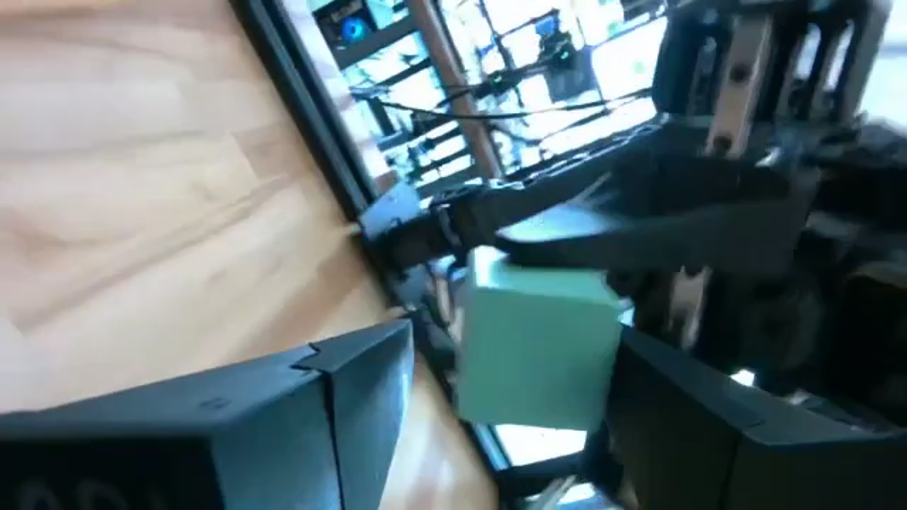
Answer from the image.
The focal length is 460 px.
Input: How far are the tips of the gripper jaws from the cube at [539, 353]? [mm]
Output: about 17 mm
